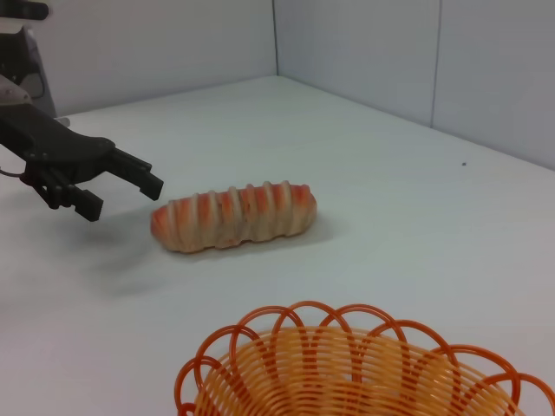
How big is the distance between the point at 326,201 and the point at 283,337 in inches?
9.21

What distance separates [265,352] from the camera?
300 millimetres

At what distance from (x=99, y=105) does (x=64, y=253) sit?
0.481 m

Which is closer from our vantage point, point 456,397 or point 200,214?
point 456,397

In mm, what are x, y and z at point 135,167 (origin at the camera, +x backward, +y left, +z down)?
(-463, 130, -37)

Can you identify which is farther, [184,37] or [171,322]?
[184,37]

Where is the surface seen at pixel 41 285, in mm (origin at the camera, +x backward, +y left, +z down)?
(-426, 195, 61)

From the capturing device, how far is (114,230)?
1.639ft

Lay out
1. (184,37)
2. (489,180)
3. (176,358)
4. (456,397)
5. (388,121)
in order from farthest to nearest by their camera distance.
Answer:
(184,37), (388,121), (489,180), (176,358), (456,397)

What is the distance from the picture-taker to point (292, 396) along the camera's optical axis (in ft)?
0.955

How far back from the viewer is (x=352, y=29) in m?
0.779

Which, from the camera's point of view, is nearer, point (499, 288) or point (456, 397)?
point (456, 397)

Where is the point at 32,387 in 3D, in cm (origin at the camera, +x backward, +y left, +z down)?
(-32.5, 15.4, 11.0)

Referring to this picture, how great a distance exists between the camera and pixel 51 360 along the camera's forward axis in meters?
0.347

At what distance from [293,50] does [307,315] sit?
675mm

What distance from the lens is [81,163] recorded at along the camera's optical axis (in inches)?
17.12

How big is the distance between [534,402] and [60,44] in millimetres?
803

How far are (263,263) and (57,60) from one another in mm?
590

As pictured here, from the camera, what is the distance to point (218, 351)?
341 mm

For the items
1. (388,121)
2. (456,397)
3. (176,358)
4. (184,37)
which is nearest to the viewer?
(456,397)

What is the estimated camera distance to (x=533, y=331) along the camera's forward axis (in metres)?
0.336

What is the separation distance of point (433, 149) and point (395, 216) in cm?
17.6

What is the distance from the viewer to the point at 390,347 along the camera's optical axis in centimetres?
29.9
